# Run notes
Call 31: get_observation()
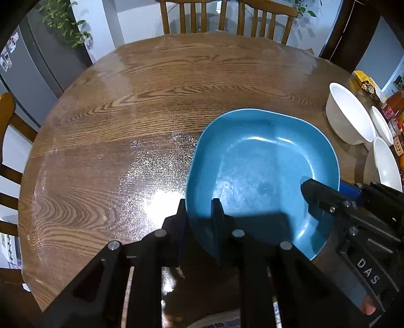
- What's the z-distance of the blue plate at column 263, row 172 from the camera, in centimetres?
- 14 cm
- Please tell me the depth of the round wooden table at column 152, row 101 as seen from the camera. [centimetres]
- 18 cm
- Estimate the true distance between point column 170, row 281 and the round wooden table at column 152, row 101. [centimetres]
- 21 cm
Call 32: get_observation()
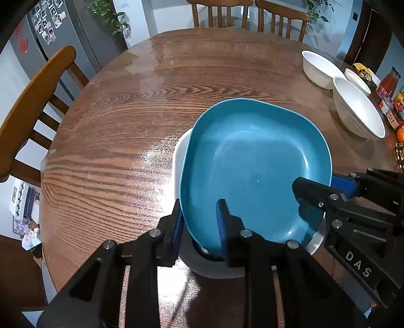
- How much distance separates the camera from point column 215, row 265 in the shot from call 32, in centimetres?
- 10 cm
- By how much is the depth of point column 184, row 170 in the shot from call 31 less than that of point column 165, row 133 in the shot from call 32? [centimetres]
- 4 cm
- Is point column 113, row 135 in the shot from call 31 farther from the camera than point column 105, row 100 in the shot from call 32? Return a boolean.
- false
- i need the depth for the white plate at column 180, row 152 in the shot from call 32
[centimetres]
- 14 cm
